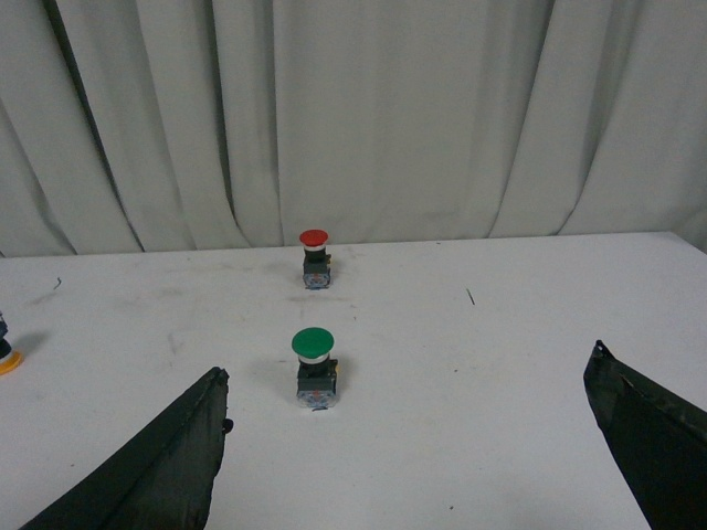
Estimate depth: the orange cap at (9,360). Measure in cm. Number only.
48.7
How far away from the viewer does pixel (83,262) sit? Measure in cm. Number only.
69.5
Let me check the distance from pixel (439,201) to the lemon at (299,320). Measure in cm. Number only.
No lemon in view
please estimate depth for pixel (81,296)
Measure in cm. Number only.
61.1
